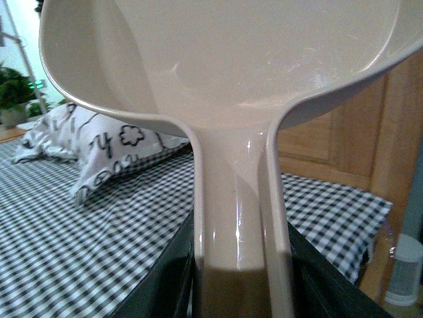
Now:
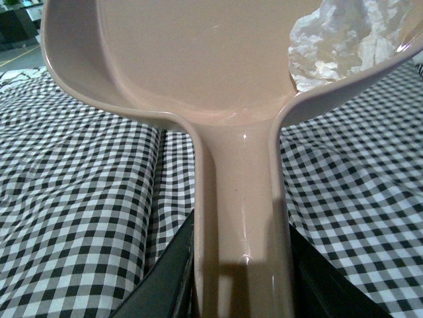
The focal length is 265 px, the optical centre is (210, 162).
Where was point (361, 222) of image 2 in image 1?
hidden
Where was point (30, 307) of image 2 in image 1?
out of view
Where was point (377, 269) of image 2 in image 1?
hidden
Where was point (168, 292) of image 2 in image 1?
on the gripper
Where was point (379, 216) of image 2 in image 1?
hidden
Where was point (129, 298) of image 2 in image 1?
on the gripper
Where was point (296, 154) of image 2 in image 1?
hidden
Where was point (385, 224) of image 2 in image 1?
hidden
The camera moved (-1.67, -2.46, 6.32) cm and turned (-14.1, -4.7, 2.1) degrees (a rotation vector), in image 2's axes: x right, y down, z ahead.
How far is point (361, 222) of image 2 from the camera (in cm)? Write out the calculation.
Match in image 1: hidden, so can't triangulate
Estimated depth: about 34.5 cm
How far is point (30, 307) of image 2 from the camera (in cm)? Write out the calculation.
Match in image 1: out of view, so can't triangulate
Estimated depth: about 23.8 cm
